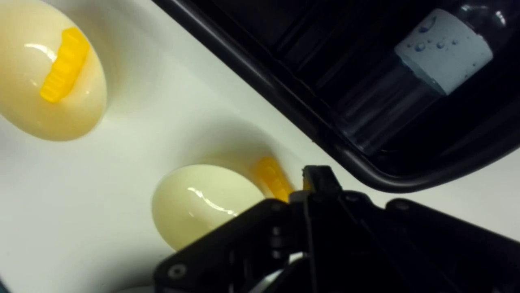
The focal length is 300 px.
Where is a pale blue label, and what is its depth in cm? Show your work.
Location: (445, 51)
Edge pixels: (418, 24), (469, 77)
Size in the image = √((469 − 418)² + (77 − 24)²) = 74 px
Actual size ≈ 3.4 cm
Distance from the camera = focal length × actual size ÷ size in the image = 300 × 3.4 ÷ 74 = 13.8 cm
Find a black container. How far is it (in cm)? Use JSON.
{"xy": [349, 159], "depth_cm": 16.8}
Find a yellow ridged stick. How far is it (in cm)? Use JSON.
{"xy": [271, 175], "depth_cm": 20.8}
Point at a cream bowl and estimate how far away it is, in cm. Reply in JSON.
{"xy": [203, 199], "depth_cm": 22.9}
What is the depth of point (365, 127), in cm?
16.5
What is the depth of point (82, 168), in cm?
23.6
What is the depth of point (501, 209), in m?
0.204
